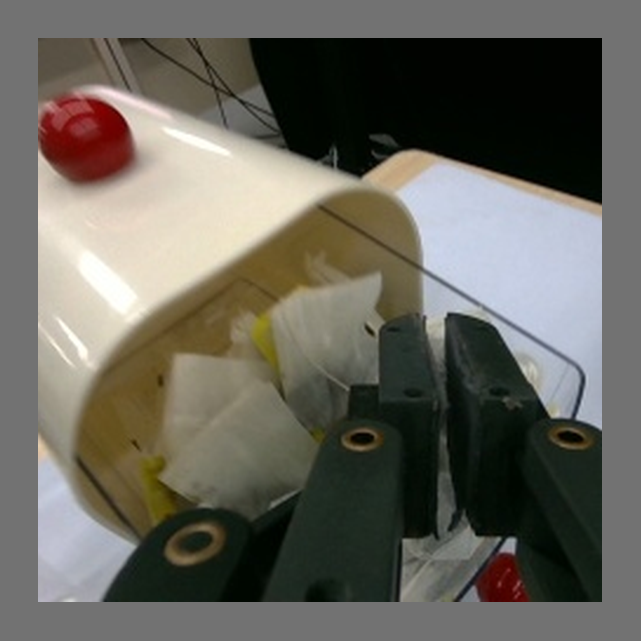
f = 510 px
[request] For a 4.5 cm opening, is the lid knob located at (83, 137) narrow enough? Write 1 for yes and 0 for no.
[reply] 1
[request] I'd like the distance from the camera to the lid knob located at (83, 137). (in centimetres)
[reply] About 15 cm from the camera.
